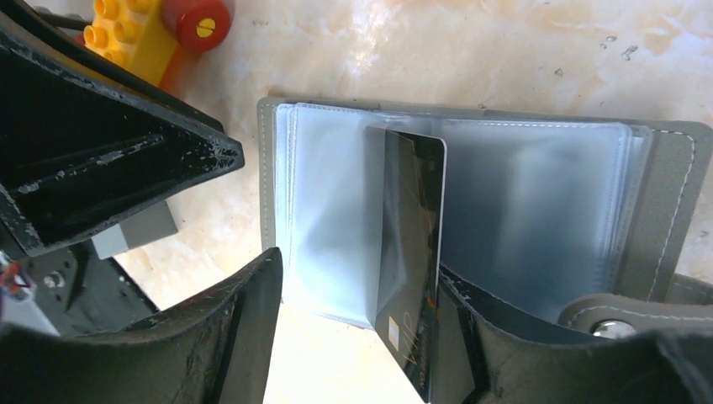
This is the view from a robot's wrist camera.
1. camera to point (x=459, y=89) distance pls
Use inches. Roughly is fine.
~5 inches
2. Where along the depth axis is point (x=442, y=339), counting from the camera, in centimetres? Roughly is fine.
~10 centimetres
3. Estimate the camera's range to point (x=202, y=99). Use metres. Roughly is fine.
~0.19 metres
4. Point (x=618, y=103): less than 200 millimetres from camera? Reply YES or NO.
YES
